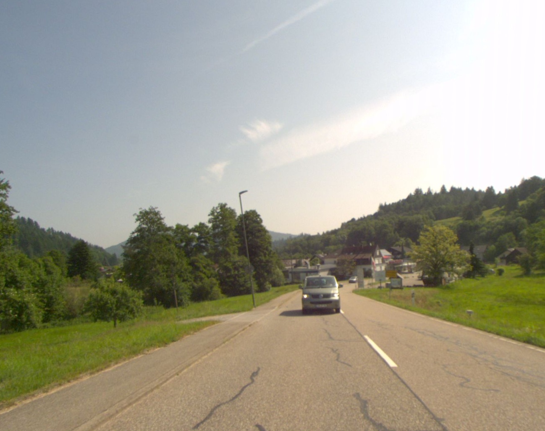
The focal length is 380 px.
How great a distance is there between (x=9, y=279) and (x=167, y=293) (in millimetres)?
24808

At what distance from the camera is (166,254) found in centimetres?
7000

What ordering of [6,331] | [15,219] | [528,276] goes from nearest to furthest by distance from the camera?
[6,331] → [15,219] → [528,276]

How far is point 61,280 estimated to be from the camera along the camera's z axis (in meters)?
54.5

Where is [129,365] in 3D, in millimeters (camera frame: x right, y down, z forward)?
(-2954, 3154, 7999)

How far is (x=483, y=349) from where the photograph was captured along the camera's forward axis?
8.57 m

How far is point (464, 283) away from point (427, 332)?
64.4m

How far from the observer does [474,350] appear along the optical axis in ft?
28.1

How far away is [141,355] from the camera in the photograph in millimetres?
8836

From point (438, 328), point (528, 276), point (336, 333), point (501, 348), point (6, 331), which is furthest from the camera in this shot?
point (528, 276)

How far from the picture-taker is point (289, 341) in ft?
34.6

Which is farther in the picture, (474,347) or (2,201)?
(2,201)

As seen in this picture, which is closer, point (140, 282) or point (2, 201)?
point (2, 201)

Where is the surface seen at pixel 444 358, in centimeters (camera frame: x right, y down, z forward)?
(381, 309, 760)

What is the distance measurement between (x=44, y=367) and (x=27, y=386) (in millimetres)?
1996

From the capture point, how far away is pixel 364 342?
9927 mm

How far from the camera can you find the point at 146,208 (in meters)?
71.0

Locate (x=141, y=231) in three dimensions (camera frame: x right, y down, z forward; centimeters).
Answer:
(-2134, 312, 6770)

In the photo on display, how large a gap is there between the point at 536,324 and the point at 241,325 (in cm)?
2528

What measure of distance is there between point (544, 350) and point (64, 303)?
185ft

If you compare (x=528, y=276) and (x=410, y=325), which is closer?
(x=410, y=325)

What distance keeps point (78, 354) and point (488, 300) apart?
154 ft

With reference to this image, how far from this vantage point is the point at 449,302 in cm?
4172
